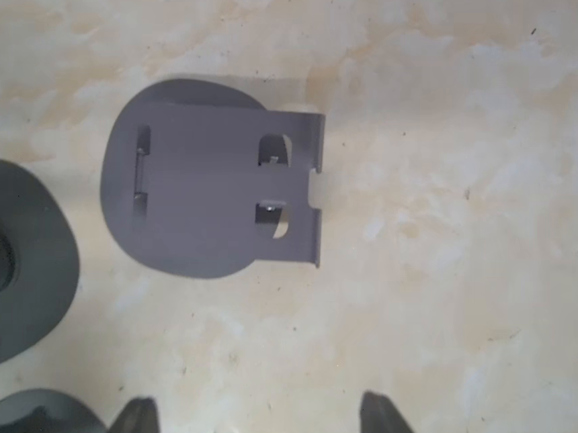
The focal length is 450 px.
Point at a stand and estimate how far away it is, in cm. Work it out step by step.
Location: (213, 179)
Endpoints: (101, 175), (310, 181)
Span in pixels = √((310 - 101)² + (181 - 175)²) = 209 px
Real span ≈ 9.3 cm
Depth = focal length · real span / span in pixels = 450 · 9.3 / 209 = 20.0 cm
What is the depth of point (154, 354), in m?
0.202
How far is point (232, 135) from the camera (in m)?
0.187
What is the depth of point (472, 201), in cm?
20.8
